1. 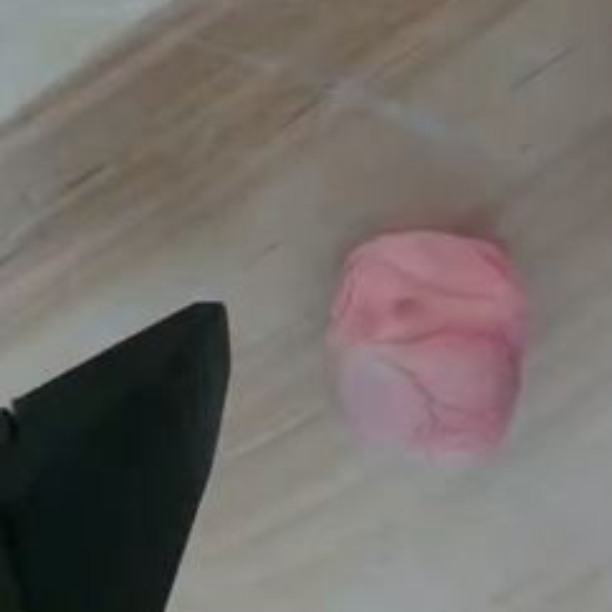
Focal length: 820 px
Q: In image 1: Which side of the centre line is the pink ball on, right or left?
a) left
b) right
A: b) right
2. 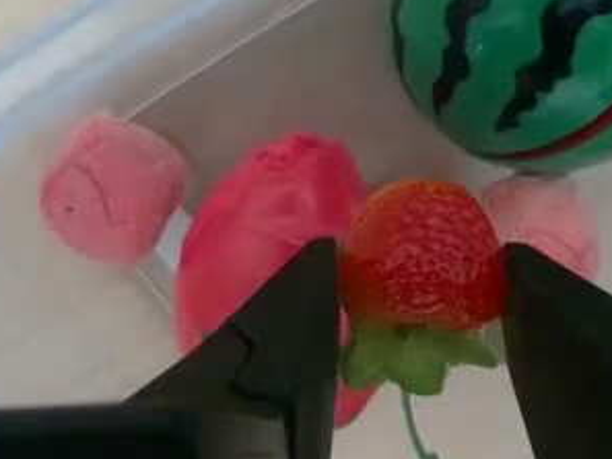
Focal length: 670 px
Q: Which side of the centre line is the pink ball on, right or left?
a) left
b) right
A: a) left
